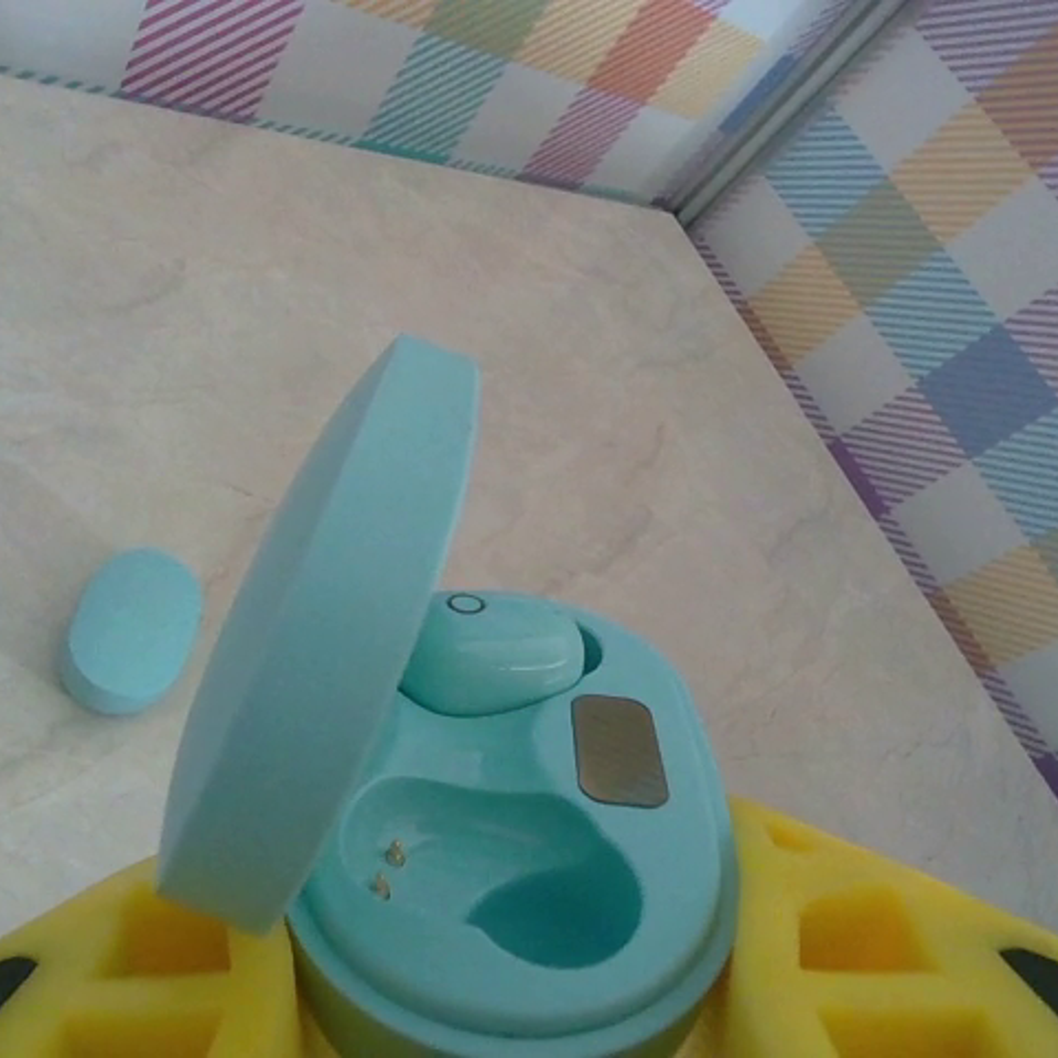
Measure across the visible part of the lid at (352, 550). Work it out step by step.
Actual size ≈ 4.6 cm
Endpoints: (209, 910), (433, 349)
Size in pixels = √((433 - 209)² + (910 - 349)²) = 604 px
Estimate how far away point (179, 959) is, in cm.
6.6
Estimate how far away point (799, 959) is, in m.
0.066
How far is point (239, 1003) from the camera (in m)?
0.056
